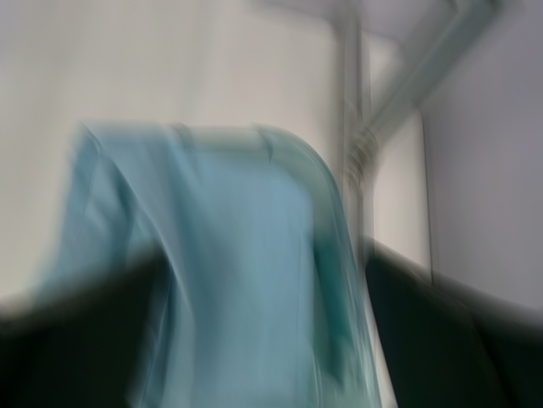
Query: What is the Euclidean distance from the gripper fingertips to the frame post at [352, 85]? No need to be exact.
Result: around 444 mm
